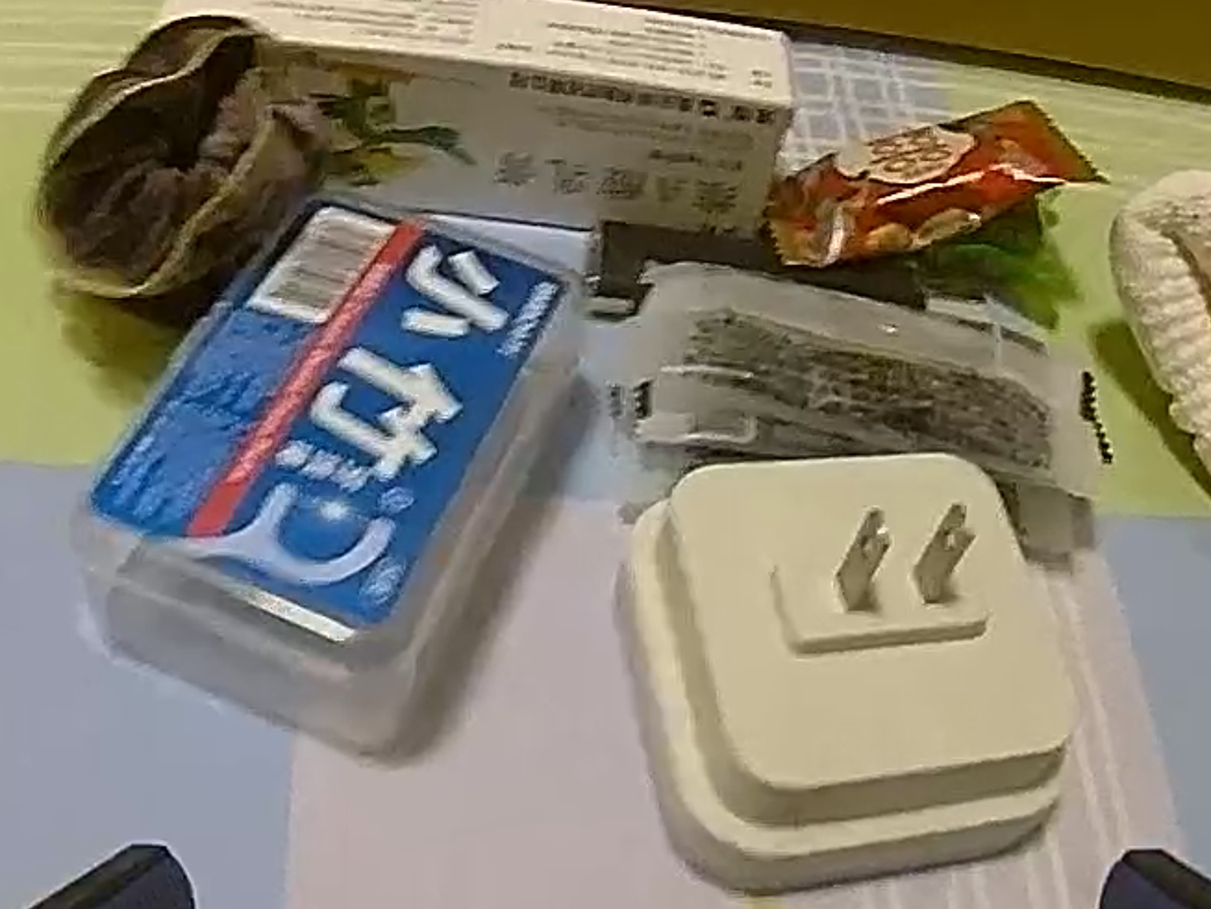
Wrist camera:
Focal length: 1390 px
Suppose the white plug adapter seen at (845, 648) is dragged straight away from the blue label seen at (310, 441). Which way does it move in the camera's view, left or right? right
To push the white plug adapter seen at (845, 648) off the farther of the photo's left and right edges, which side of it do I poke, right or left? right
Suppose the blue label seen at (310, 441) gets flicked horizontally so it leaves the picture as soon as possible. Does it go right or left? left
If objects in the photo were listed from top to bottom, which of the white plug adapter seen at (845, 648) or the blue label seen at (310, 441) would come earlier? the blue label
